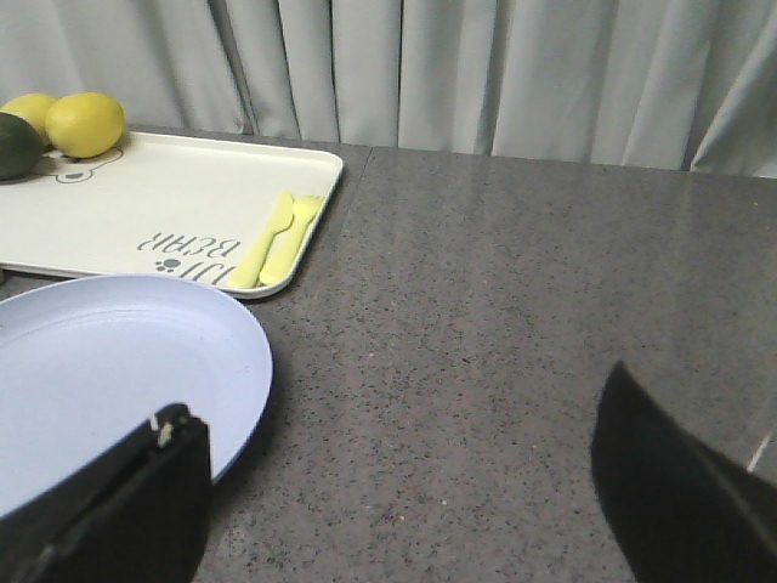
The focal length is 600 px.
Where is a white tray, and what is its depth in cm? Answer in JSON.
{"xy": [174, 205], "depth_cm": 58.2}
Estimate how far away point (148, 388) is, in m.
0.392
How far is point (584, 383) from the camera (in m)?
0.410
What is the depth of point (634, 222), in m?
0.589
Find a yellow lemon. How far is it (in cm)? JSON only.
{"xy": [85, 122], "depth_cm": 62.3}
